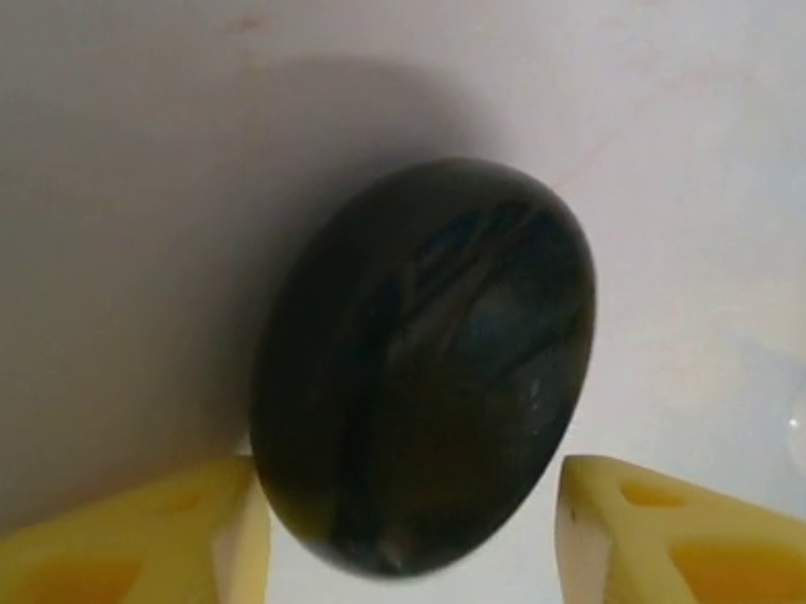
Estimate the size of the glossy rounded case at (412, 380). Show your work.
True size ≈ 4.4 cm
Opposite edges: (323, 559), (517, 173)
Apparent size = √((517 - 323)² + (559 - 173)²) = 432 px
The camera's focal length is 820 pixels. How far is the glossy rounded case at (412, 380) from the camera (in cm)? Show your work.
Depth = focal length · true size / apparent size = 820 · 4.4 / 432 = 8.4 cm
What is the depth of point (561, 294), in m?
0.089
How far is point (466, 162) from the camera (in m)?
0.089
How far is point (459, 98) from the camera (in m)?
0.099
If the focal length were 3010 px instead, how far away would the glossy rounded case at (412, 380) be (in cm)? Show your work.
Depth = focal length · true size / apparent size = 3010 · 4.4 / 432 = 30.7 cm
